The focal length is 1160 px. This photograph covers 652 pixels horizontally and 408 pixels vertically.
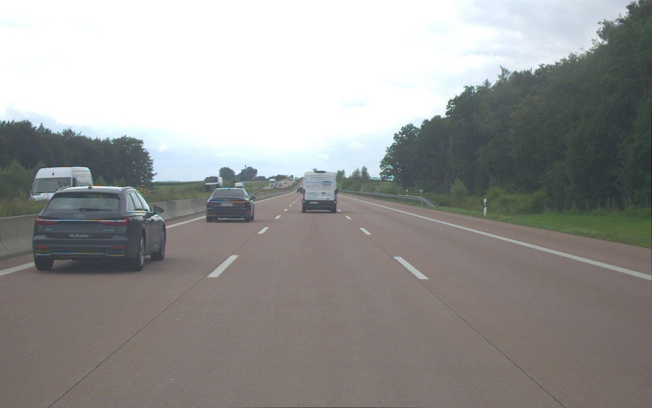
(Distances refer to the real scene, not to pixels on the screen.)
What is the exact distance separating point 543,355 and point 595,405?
8.02 feet

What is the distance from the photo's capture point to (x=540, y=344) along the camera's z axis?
37.7 feet

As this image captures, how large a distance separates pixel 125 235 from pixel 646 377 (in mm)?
9697

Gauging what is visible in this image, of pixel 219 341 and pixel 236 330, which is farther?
pixel 236 330

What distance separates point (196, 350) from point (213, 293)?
5.72 meters

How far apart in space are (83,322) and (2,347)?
7.15ft

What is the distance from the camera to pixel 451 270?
21508 mm

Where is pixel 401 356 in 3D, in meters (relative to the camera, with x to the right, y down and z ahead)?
(0.70, 1.41, 10.55)

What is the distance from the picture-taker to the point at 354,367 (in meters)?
9.85

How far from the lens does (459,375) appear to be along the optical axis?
9.59 meters

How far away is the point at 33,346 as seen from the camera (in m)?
11.0

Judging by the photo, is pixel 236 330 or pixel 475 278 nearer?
pixel 236 330

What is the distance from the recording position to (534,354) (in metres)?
10.8

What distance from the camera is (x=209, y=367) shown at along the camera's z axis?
990cm

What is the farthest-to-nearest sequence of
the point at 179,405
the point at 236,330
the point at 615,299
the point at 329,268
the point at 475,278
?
the point at 329,268
the point at 475,278
the point at 615,299
the point at 236,330
the point at 179,405

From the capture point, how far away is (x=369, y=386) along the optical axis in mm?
8996

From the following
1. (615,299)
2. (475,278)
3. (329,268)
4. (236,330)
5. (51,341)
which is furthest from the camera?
(329,268)

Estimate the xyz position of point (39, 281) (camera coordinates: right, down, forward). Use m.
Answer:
(-4.42, 1.25, 18.09)

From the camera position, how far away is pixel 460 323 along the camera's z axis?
43.0 ft

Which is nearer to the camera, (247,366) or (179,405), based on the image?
(179,405)

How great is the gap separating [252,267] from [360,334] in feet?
32.0

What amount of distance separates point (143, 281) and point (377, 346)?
8.08 m

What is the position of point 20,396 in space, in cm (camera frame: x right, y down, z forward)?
(-219, 141, 838)
